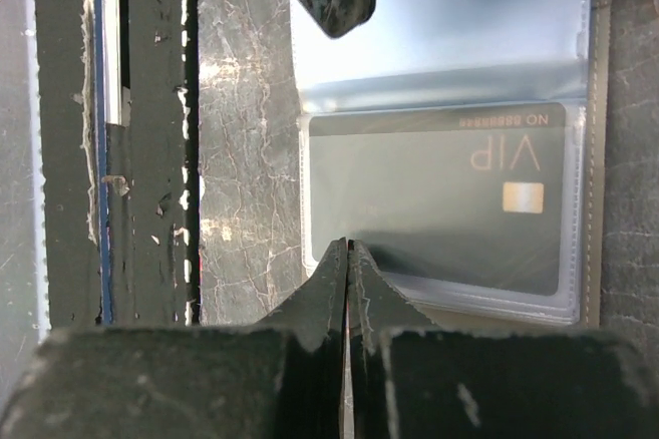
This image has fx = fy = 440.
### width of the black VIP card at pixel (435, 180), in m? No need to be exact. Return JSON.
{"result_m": 0.05}

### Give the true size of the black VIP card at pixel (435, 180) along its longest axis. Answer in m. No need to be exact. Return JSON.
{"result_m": 0.08}

